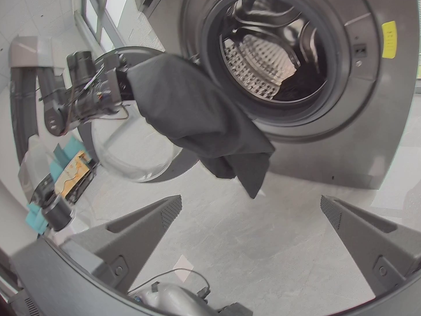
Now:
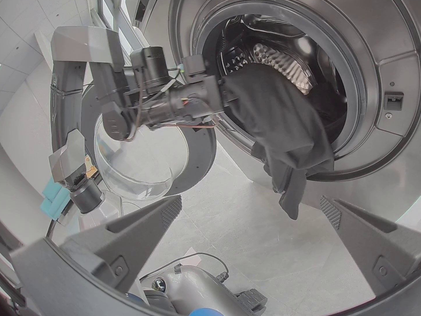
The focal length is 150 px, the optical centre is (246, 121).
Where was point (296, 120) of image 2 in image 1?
moved
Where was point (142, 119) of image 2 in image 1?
moved
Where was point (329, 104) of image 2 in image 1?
[312, 80]
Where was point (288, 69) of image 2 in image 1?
[276, 56]
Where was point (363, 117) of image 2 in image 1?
[340, 68]
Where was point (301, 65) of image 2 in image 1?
[287, 50]
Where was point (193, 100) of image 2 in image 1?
moved
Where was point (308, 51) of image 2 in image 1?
[292, 40]
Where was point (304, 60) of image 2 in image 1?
[289, 46]
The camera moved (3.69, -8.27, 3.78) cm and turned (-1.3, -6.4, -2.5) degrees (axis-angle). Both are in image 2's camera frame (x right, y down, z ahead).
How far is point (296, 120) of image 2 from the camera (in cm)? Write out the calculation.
In image 1: it moved, so can't triangulate
Depth by eye ≈ 21.3 cm
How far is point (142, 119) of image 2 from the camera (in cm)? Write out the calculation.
In image 1: it moved, so can't triangulate
Depth by eye ≈ 20.4 cm
